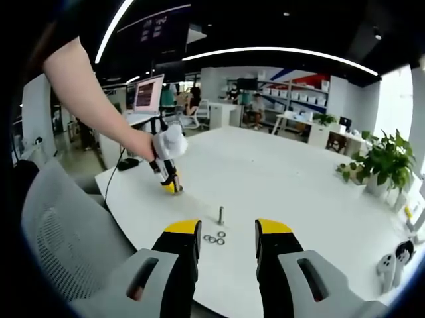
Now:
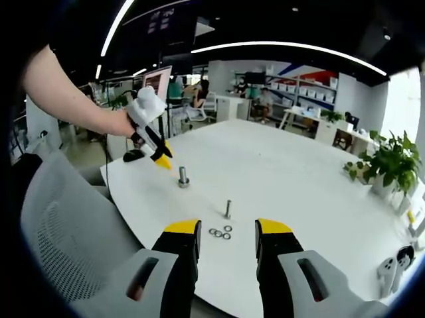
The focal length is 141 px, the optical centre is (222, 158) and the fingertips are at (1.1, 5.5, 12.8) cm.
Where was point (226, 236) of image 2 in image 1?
[220, 241]
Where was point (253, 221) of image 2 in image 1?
[252, 222]
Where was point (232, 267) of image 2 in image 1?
[228, 272]
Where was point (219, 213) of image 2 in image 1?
[212, 219]
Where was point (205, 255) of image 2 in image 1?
[203, 257]
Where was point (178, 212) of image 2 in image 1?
[173, 218]
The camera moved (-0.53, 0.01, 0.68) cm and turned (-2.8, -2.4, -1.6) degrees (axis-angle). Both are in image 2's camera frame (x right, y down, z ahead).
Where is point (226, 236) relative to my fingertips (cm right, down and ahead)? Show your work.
Match in image 1: (220, 241)
Lens distortion: too large to triangulate
Depth by eye ≈ 27.3 cm
Right of the camera ≈ 0.9 cm
Down from the camera ≈ 16.9 cm
Offset = (right, down, depth) − fingertips = (0.9, 16.9, 27.3) − (1.1, 5.5, 12.8) = (-0.2, 11.4, 14.5) cm
Is that point where the fingertips would close? no
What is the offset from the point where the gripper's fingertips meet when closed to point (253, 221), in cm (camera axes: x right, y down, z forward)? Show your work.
Match in image 1: (252, 222)
Lens distortion: small
With the camera's turn undone = (252, 222) rotated by (2.8, 2.4, 1.6) degrees = (256, 215)
Parallax in y = 215 − 221 = -6 px, too small to triangulate
Depth by eye ≈ 31.1 cm
Right of the camera ≈ 7.5 cm
Down from the camera ≈ 15.3 cm
Offset = (right, down, depth) − fingertips = (7.5, 15.3, 31.1) − (1.1, 5.5, 12.8) = (6.4, 9.8, 18.3) cm
Is that point where the fingertips would close? no
